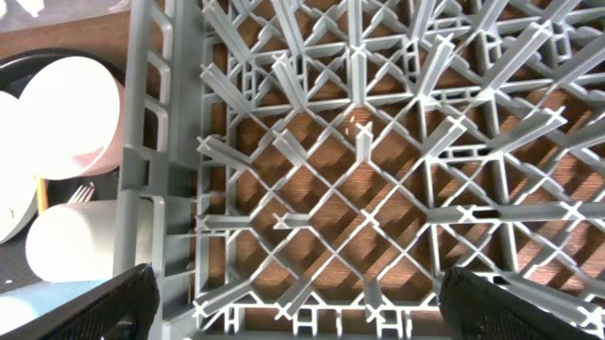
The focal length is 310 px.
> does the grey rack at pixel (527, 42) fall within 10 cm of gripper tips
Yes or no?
No.
